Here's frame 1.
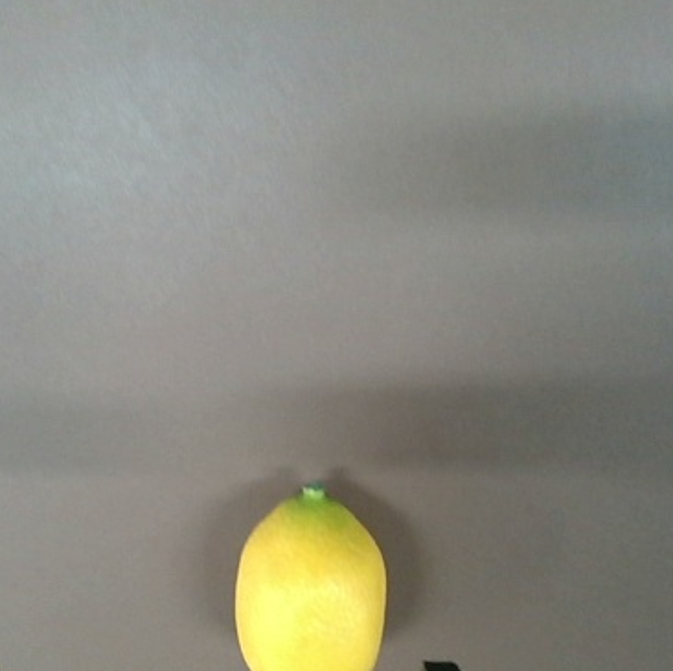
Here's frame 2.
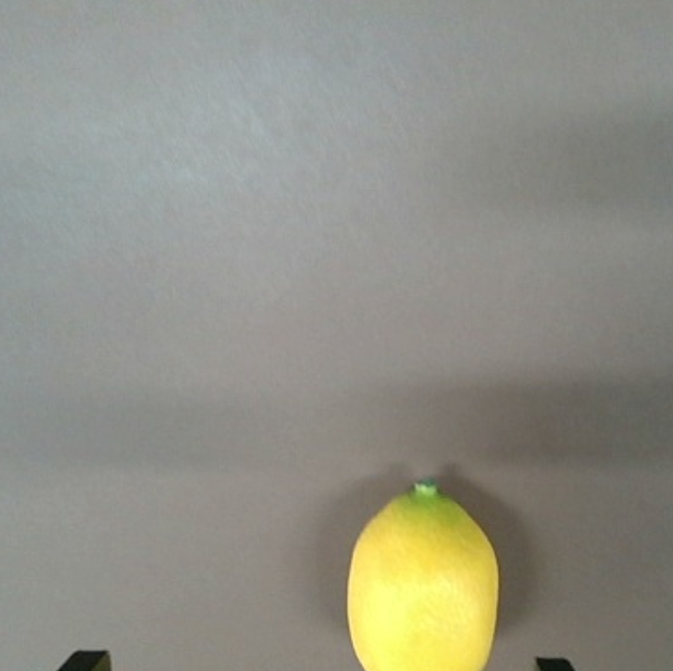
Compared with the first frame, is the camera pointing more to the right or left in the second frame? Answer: left
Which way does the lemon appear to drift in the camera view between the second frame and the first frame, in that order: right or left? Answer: left
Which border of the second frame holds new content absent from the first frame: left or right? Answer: left
